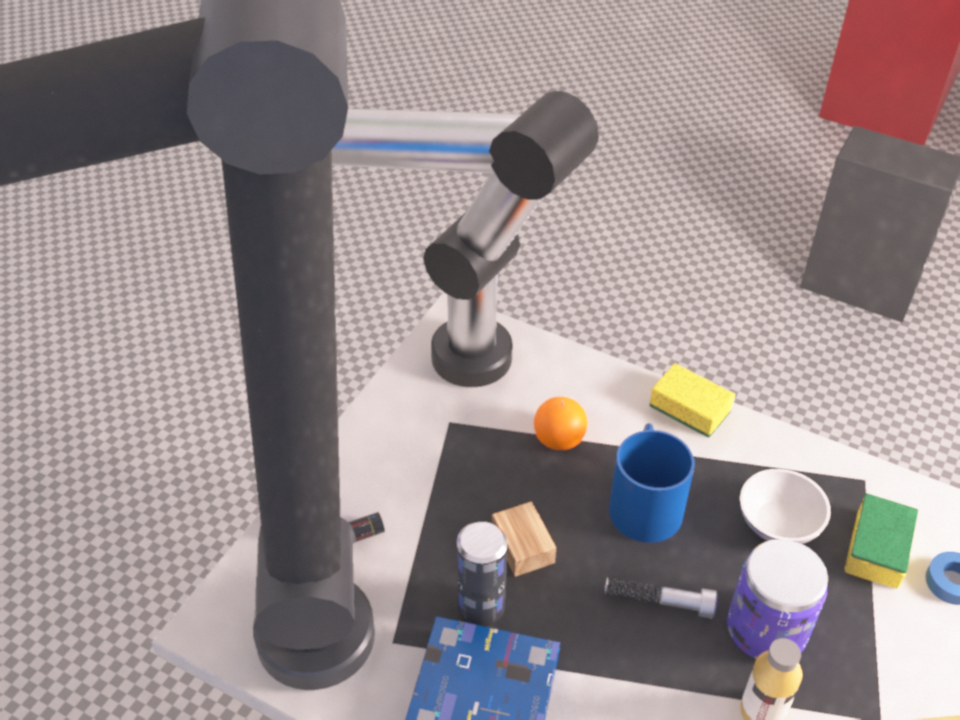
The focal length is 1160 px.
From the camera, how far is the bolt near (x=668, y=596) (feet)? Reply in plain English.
The range from the camera to the bolt near (x=668, y=596) is 4.3 ft.

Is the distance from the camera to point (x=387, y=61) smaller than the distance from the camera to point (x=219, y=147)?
no

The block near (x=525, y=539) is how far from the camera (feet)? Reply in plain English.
The distance from the camera to the block near (x=525, y=539) is 4.4 ft.

